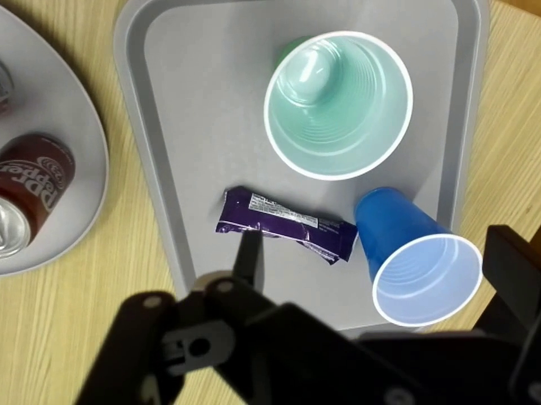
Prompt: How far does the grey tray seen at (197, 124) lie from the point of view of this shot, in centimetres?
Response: From where the picture was taken, the grey tray seen at (197, 124) is about 36.7 centimetres away.

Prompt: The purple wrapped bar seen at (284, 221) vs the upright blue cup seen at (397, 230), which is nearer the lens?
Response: Of the purple wrapped bar seen at (284, 221) and the upright blue cup seen at (397, 230), the lower depth value goes to the upright blue cup.

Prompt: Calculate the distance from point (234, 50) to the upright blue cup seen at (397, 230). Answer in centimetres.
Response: distance from point (234, 50) to the upright blue cup seen at (397, 230) is roughly 20.2 centimetres

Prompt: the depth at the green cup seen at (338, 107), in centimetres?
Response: The green cup seen at (338, 107) appears at a camera distance of 34.3 centimetres.

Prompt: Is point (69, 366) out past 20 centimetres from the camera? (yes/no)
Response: yes

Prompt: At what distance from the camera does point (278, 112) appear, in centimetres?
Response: In this image, the depth of point (278, 112) is roughly 30.7 centimetres.

